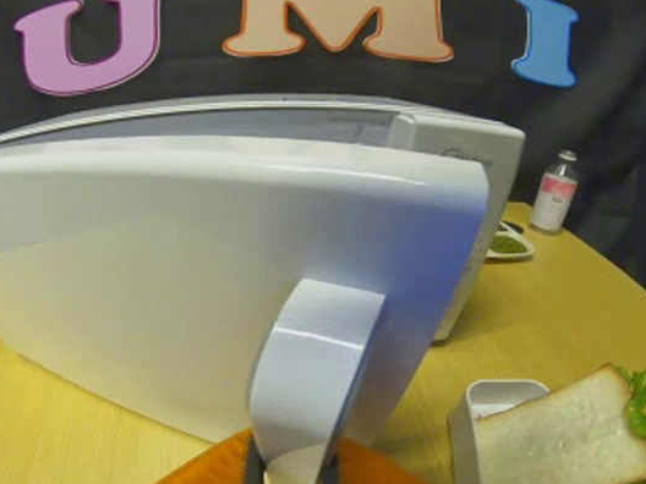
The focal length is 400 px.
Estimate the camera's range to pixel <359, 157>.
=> It's roughly 9.5 cm from the lens.
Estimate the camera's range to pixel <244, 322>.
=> It's roughly 12.6 cm from the lens.
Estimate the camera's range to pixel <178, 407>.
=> It's roughly 19.2 cm from the lens.
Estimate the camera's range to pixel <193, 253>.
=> It's roughly 11.5 cm from the lens.
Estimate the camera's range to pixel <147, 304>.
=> It's roughly 13.8 cm from the lens.
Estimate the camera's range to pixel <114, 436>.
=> It's roughly 22.7 cm from the lens.
